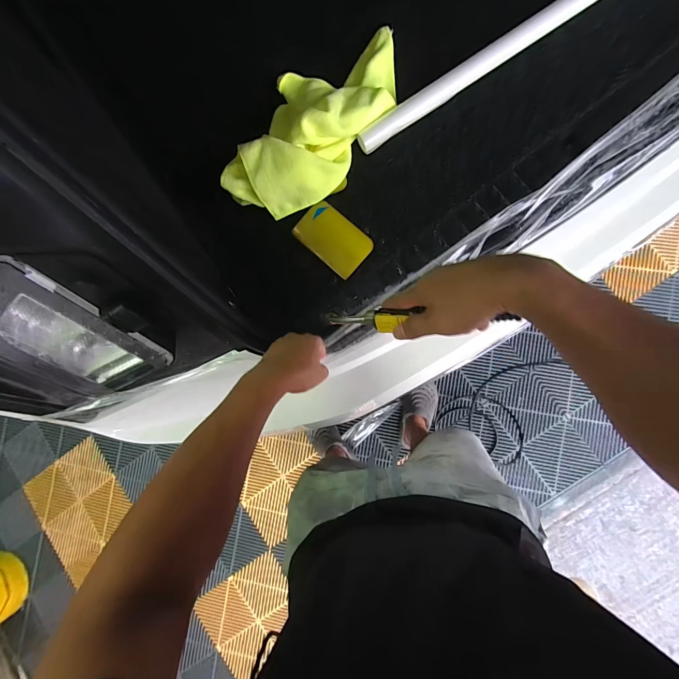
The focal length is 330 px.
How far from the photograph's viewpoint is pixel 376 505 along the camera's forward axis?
1.645 feet

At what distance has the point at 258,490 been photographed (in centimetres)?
127.0

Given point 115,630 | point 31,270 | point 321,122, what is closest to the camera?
point 115,630

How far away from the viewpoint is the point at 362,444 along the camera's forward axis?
4.022 feet

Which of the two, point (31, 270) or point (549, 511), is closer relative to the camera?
point (31, 270)

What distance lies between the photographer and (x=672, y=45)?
0.482 meters

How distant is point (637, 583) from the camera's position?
1144mm

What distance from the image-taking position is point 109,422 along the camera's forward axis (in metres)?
0.508

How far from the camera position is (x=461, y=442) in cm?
72.9

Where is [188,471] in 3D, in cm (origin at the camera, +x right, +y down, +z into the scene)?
(-13.2, 11.5, 29.2)

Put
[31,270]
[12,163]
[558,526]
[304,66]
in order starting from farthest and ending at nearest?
[558,526] > [304,66] > [31,270] > [12,163]

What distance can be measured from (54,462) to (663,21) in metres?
2.061

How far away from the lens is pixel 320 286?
529mm

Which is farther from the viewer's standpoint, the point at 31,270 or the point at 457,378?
the point at 457,378

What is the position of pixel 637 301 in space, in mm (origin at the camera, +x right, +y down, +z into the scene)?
(1053, -134, 1180)

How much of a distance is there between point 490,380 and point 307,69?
3.422ft

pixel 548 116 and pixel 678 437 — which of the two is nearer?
pixel 678 437

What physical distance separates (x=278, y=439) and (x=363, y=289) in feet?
3.041

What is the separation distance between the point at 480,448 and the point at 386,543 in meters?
0.443

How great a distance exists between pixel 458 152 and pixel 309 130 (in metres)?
0.232

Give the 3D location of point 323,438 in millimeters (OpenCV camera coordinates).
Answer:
(-57, 346, 1171)

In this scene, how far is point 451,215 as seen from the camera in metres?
0.517

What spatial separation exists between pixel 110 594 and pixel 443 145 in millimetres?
648
